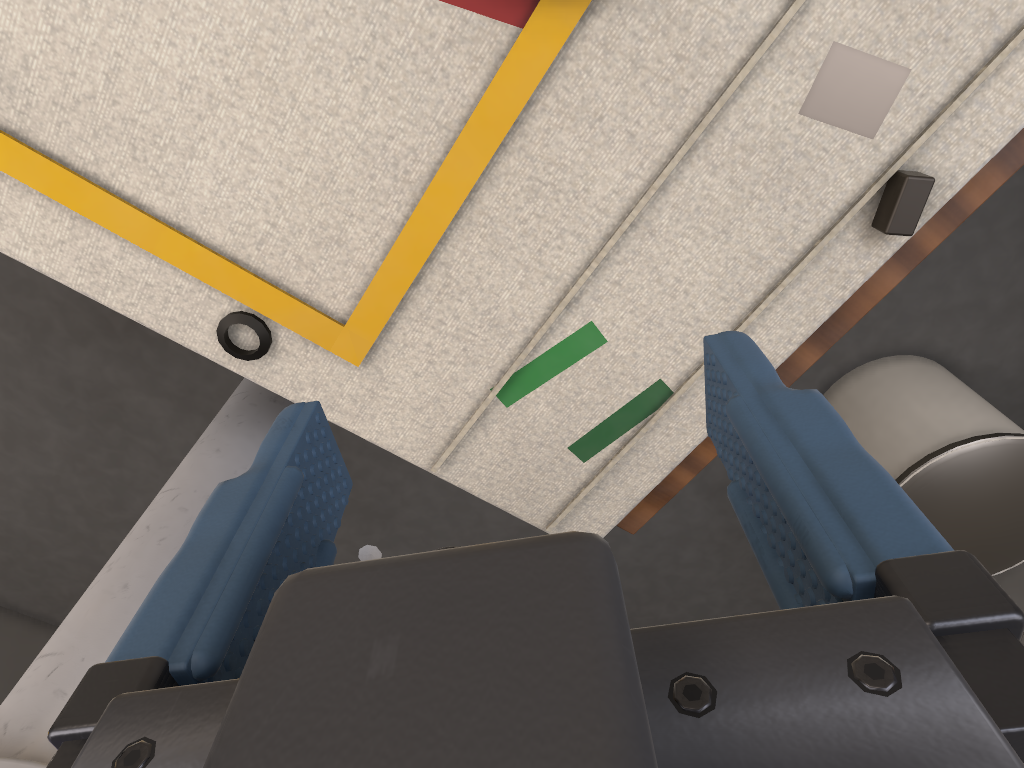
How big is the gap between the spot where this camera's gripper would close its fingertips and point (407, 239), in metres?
0.256

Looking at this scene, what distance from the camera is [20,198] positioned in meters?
0.376

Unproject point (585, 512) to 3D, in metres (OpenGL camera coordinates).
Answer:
(0.060, -0.105, -0.505)

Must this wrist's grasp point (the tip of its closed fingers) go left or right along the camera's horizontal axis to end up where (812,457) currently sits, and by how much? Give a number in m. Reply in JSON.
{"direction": "right", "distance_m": 0.049}

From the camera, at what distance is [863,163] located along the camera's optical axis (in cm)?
36.8

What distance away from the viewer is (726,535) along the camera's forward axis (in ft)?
5.119

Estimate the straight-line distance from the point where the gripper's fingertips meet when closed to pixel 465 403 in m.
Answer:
0.296

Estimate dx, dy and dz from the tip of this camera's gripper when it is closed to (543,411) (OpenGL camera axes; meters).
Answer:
(0.022, -0.012, -0.297)

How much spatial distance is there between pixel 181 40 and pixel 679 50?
270 mm

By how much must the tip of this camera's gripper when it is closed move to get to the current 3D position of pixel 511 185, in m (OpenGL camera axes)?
(-0.001, 0.128, -0.215)

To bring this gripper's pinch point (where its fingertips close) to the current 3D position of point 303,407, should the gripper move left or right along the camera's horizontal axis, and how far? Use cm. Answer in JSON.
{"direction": "left", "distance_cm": 5.3}

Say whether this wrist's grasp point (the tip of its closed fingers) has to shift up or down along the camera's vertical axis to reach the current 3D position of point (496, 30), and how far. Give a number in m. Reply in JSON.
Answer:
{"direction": "up", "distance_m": 0.198}

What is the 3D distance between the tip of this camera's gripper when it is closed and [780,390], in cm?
6.4

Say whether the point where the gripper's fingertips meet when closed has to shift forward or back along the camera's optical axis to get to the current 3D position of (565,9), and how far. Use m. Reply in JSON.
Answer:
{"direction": "forward", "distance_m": 0.165}

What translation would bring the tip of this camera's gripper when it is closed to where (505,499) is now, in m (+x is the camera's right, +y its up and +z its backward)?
(-0.006, -0.085, -0.340)

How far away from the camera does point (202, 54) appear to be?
1.107 feet

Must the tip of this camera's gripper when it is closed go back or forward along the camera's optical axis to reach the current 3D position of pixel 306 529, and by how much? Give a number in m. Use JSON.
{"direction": "back", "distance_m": 0.022}

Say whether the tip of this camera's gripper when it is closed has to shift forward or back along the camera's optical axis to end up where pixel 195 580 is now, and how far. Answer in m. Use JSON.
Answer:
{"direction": "back", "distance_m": 0.053}

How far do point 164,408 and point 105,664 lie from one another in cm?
145.2

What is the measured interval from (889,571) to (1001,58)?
0.391m
